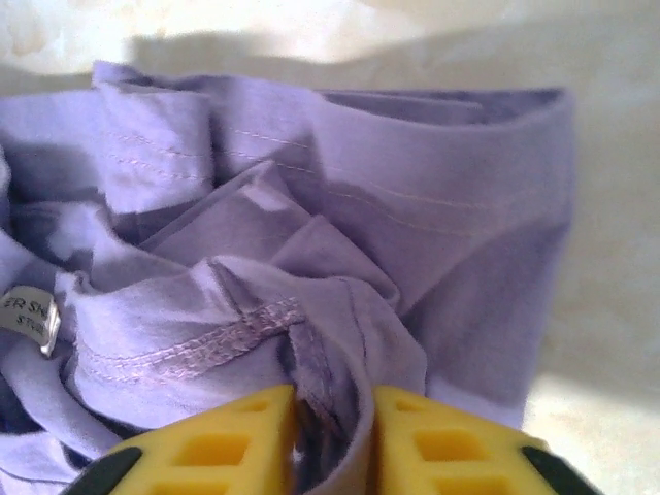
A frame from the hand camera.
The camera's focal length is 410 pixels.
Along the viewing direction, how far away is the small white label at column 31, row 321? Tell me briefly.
It's 12.5 centimetres away.
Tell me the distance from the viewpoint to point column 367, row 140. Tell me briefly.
9.9 centimetres from the camera.
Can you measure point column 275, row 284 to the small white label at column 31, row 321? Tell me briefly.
8.7 centimetres or so.
